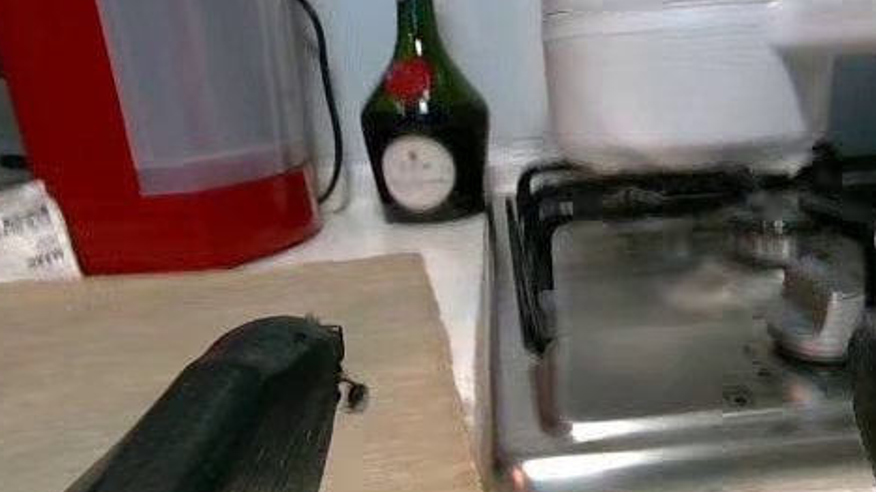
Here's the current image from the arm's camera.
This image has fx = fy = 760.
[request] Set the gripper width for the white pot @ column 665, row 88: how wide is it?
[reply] 8.7 cm
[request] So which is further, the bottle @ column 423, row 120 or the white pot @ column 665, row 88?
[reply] The bottle
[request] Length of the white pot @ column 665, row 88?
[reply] 16.5 cm
